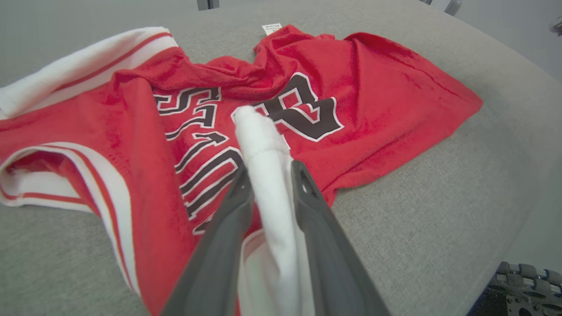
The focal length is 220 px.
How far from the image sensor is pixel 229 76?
0.182 metres

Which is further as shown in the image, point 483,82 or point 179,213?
point 483,82

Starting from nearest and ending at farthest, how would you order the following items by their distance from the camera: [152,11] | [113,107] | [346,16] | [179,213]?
[179,213] < [113,107] < [346,16] < [152,11]

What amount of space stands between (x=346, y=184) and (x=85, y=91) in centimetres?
23.2

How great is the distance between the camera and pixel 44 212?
135 mm

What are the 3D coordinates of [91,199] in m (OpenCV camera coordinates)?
(-0.122, 0.031, 0.135)

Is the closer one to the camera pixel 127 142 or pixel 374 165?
pixel 127 142

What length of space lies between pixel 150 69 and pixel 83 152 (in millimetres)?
84

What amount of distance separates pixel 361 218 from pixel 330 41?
0.578 ft

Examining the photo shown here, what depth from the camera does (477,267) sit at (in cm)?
15.4

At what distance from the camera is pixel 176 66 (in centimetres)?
18.2

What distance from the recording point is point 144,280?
0.115 m

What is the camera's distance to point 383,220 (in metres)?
0.164

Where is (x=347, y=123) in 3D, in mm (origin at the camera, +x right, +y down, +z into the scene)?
(59, -26, 192)

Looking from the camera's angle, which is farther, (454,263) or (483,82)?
(483,82)

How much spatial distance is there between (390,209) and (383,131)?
0.067 meters

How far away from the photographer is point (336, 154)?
16.8 cm

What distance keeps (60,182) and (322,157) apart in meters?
0.190

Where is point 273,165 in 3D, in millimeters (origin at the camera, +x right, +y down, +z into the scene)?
(-3, 6, 93)

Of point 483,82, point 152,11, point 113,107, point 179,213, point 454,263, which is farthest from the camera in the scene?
point 152,11

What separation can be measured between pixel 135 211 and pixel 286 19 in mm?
321

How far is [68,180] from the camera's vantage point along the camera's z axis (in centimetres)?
14.1

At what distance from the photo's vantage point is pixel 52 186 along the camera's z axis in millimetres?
144
